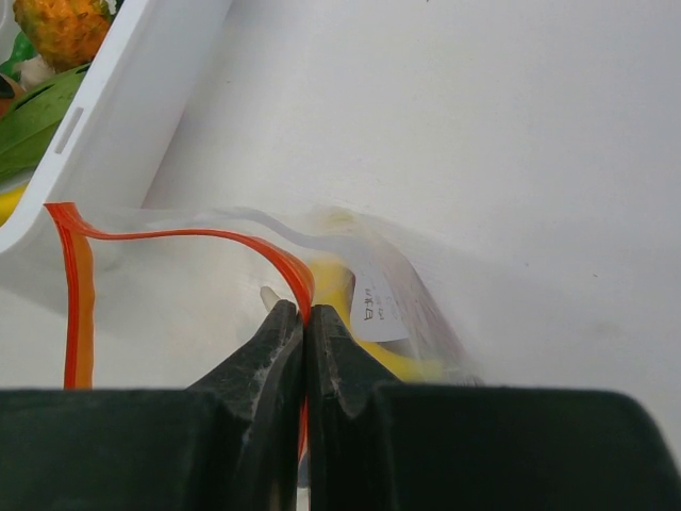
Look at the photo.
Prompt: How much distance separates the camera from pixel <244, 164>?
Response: Around 17.9 inches

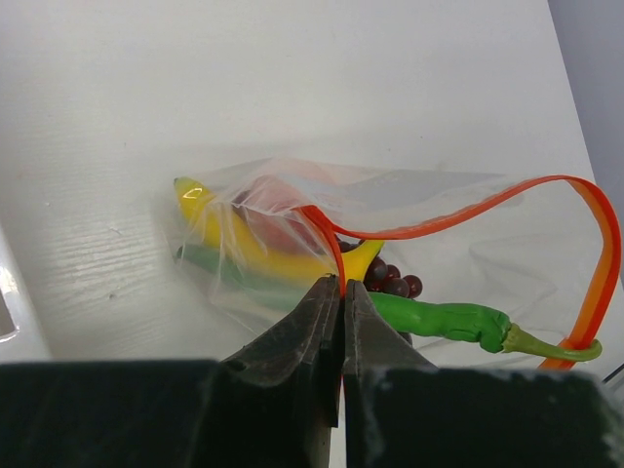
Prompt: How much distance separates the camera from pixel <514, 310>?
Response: Around 20.0 inches

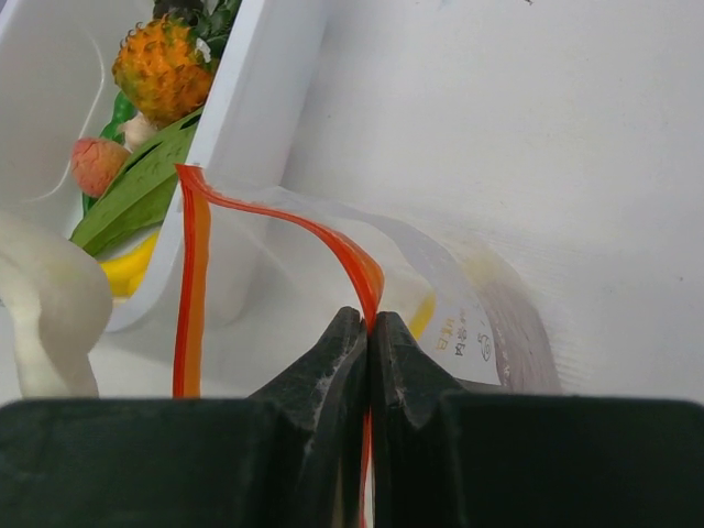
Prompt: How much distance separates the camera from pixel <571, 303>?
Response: Around 14.0 inches

